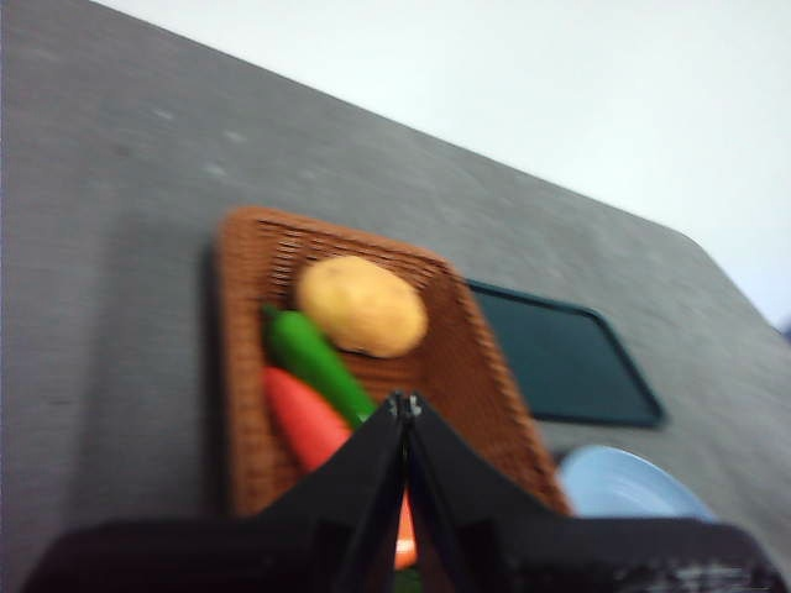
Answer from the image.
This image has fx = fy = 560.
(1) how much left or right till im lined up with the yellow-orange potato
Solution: left by 2.8 centimeters
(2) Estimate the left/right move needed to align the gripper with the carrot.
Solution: left by 5.6 centimeters
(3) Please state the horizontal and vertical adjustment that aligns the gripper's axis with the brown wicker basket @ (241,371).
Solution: left by 8.1 centimeters / down by 6.0 centimeters
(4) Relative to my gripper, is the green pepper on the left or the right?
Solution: left
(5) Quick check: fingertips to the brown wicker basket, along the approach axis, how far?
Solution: 13.2 centimeters
